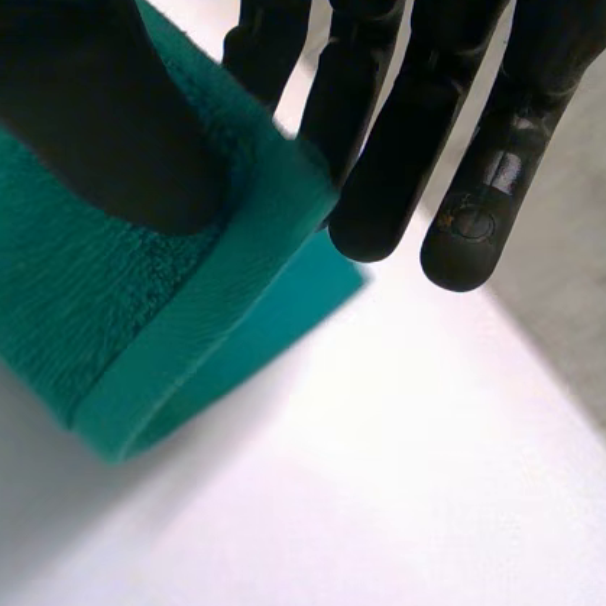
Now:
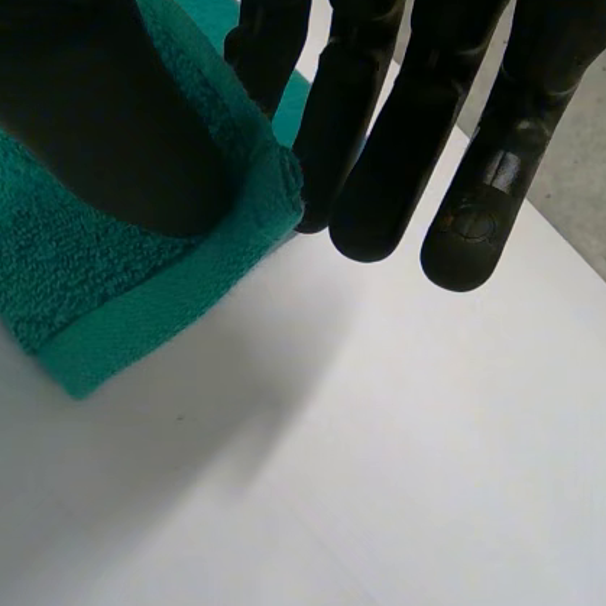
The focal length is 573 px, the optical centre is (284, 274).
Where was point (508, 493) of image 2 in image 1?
out of view
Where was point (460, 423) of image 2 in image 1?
[423, 595]
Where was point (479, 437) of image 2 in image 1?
out of view
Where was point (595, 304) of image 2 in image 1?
[565, 431]
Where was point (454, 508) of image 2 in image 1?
out of view
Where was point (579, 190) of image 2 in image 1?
[555, 311]
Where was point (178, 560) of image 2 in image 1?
out of view
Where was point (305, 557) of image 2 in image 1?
out of view
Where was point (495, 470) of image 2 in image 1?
out of view
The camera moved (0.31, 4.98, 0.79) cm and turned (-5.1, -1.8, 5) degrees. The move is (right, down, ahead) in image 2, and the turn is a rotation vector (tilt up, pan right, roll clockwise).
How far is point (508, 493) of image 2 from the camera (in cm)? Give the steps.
Match in image 1: out of view, so can't triangulate
Estimated depth: about 25.4 cm
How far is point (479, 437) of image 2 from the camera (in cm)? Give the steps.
Match in image 1: out of view, so can't triangulate
Estimated depth: about 26.7 cm
